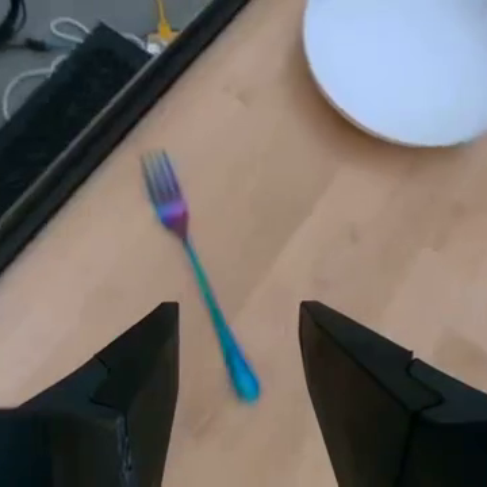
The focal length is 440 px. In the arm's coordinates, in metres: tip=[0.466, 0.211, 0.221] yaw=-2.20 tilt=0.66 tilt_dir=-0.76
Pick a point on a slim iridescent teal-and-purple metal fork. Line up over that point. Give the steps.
Slim iridescent teal-and-purple metal fork: pixel (233, 363)
Going straight down, the gripper lands at: (192, 364)
Error right in the image ≈ 0.029 m
Error up in the image ≈ 0.000 m
Image right, in the arm's axes = (cos(yaw), sin(yaw)) = (cos(-2.20), sin(-2.20)) = (-0.589, -0.808)
Image up, in the arm's axes = (-sin(yaw), cos(yaw)) = (0.808, -0.589)
Move = error right * image right + error up * image up = 0.029 * (-0.589, -0.808) + 0.000 * (0.808, -0.589) = (-0.017, -0.023) m
Goal = tip + move = (0.466, 0.211) + (-0.017, -0.023) = (0.449, 0.188) m
Distance to move = sqrt((-0.017)^2 + (-0.023)^2) = 0.029 m
Lined up to begin with (within 0.02 m)? 0.029 >= 0.02, so no
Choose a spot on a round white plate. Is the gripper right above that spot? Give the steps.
Round white plate: pixel (414, 64)
Going straight down, the gripper lands at: (192, 364)
Error right in the image ≈ 0.199 m
Error up in the image ≈ 0.264 m
Image right, in the arm's axes = (cos(yaw), sin(yaw)) = (cos(-2.20), sin(-2.20)) = (-0.589, -0.808)
Image up, in the arm's axes = (-sin(yaw), cos(yaw)) = (0.808, -0.589)
Move = error right * image right + error up * image up = 0.199 * (-0.589, -0.808) + 0.264 * (0.808, -0.589) = (0.096, -0.316) m
Goal = tip + move = (0.466, 0.211) + (0.096, -0.316) = (0.562, -0.105) m
Distance to move = sqrt(0.096^2 + (-0.316)^2) = 0.330 m
Lined up (within 0.02 m)? 0.330 >= 0.02, so no
